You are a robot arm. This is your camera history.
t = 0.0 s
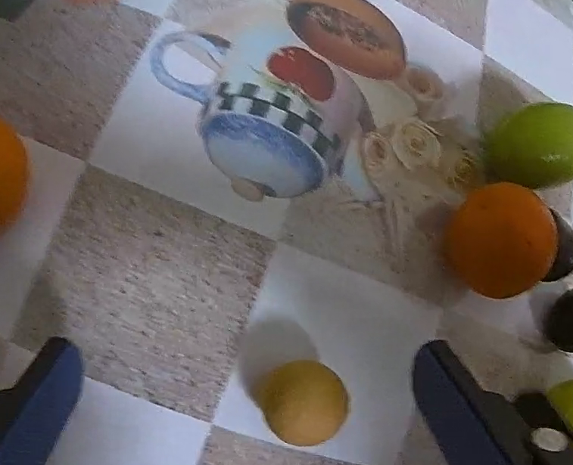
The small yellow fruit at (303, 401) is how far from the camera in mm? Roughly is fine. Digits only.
121
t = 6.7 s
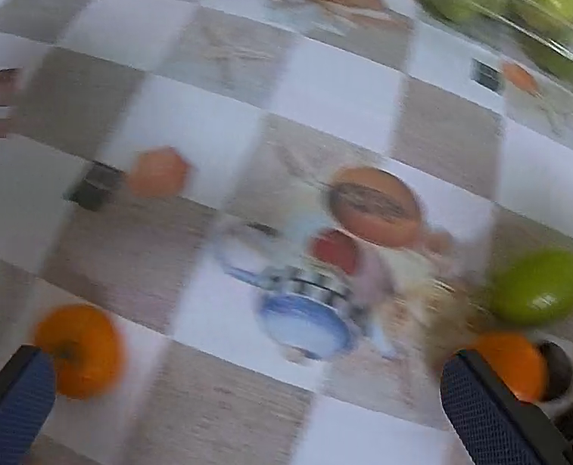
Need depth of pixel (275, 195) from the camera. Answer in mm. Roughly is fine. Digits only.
216
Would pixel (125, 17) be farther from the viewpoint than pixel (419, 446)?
Yes.
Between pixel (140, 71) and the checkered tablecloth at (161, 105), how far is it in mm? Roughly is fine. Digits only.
27
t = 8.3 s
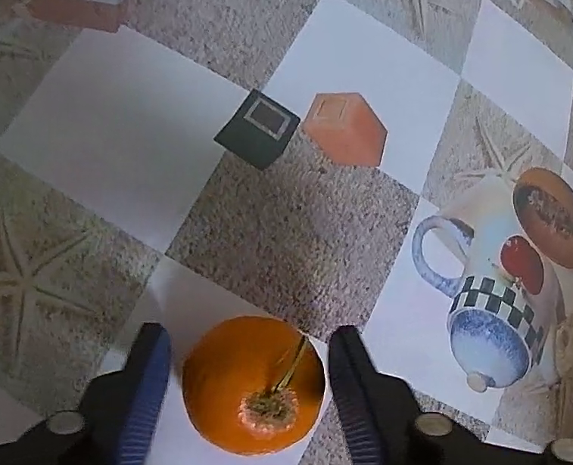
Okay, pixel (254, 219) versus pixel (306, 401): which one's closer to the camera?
pixel (306, 401)
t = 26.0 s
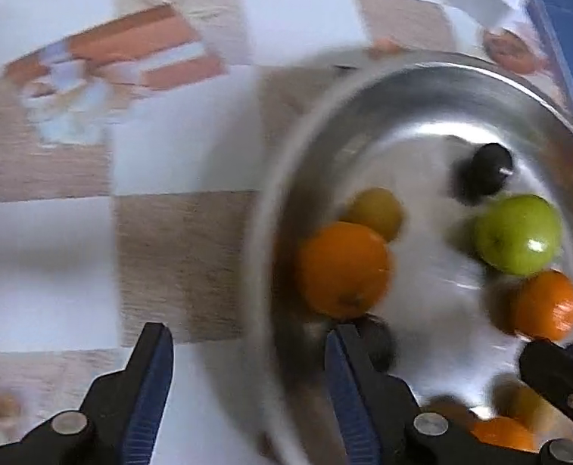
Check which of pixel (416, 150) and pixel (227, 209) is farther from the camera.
pixel (416, 150)
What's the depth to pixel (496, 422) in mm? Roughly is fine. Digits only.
177
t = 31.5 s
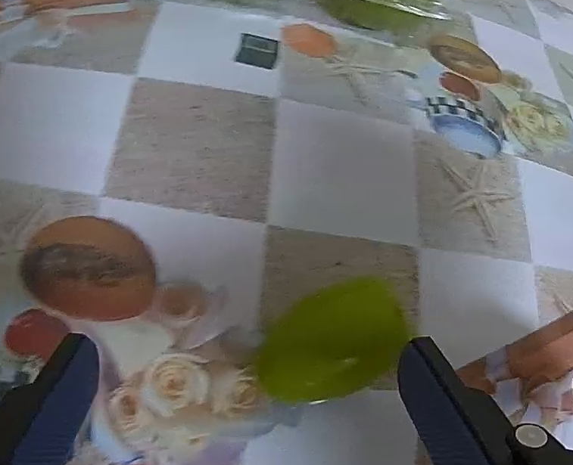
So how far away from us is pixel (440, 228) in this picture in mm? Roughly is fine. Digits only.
201
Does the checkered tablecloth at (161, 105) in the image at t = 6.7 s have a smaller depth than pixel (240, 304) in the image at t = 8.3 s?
No.
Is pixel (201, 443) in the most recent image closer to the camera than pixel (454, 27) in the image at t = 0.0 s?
Yes.
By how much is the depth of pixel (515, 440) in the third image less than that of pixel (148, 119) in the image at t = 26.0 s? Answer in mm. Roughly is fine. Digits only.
36
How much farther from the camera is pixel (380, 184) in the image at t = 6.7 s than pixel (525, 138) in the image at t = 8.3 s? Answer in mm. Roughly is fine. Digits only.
43
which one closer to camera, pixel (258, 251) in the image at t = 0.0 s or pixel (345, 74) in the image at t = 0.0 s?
pixel (258, 251) in the image at t = 0.0 s
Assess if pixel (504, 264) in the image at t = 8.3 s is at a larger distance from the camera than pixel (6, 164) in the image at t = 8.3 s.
Yes.
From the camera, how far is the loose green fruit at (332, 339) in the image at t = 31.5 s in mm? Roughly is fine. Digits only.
138
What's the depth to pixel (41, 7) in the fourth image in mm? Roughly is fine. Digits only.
187
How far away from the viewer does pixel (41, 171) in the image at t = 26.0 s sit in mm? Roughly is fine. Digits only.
172
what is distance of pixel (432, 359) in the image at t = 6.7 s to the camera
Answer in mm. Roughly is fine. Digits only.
198
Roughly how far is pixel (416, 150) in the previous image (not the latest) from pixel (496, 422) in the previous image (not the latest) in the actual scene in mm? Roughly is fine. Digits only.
134
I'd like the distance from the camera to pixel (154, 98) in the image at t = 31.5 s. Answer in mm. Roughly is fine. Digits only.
193
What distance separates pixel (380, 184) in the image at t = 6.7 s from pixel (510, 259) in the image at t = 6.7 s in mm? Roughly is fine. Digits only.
80
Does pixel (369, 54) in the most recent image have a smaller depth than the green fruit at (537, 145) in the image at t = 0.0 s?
No.
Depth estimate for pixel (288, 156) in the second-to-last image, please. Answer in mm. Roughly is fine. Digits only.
169
